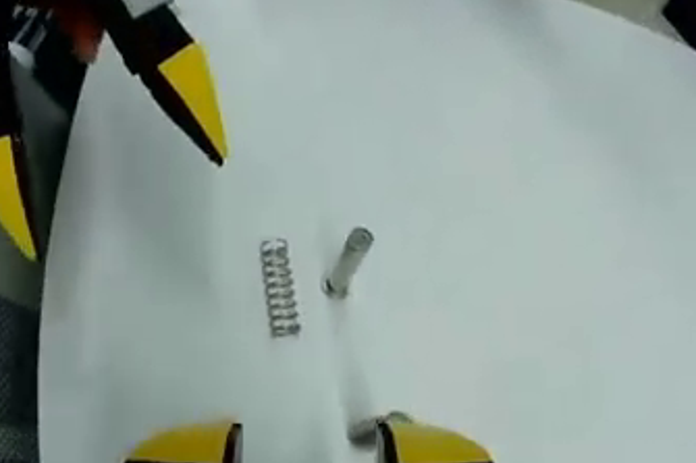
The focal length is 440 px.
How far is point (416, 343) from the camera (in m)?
0.235
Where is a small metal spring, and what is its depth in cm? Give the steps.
Pixel: (273, 252)
Edge pixels: (272, 240), (285, 335)
Apparent size = sqrt((285 - 272)**2 + (335 - 240)**2) = 96 px
True size ~ 5.4 cm
Depth = focal length * true size / apparent size = 440 * 5.4 / 96 = 24.8 cm
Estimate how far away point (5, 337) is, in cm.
21.9
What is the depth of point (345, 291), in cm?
24.3
